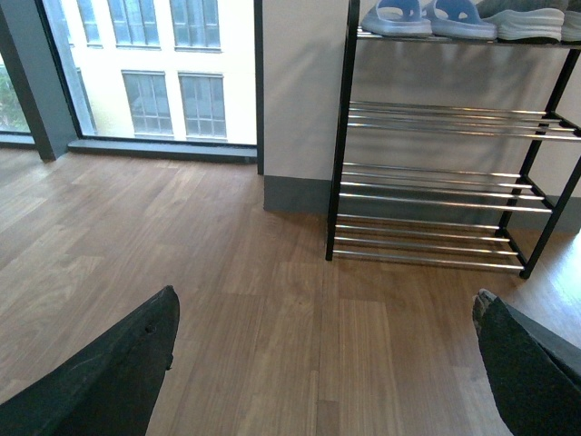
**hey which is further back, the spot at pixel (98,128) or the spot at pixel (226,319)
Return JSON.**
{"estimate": "spot at pixel (98,128)"}

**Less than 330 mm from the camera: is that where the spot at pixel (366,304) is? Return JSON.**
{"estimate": false}

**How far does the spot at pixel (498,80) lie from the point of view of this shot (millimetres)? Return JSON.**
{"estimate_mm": 832}

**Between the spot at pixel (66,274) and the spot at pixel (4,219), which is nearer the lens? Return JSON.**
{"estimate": "spot at pixel (66,274)"}

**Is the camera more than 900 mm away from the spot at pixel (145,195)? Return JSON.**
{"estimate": true}

